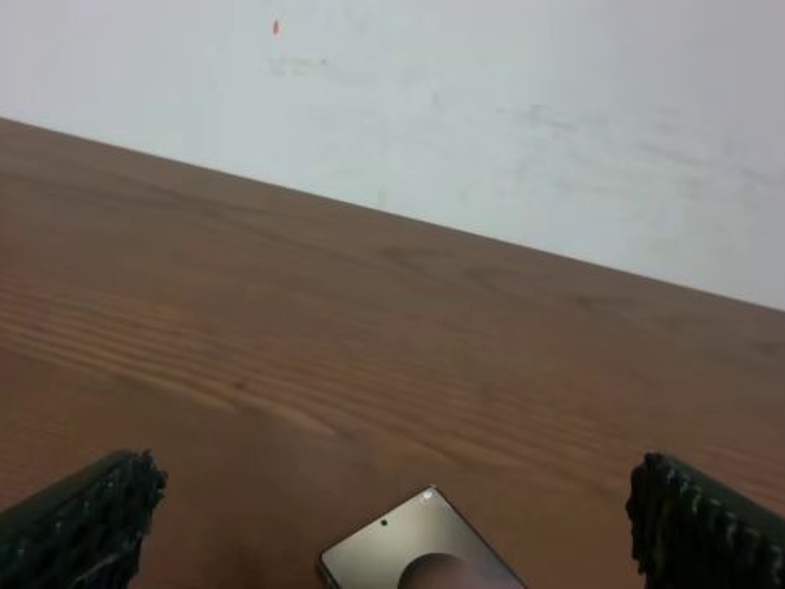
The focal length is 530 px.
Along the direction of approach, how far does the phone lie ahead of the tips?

Roughly 104 millimetres.

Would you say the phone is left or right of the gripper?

From what I can see, right.

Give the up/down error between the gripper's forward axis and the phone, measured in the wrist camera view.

Approximately 150 millimetres down.

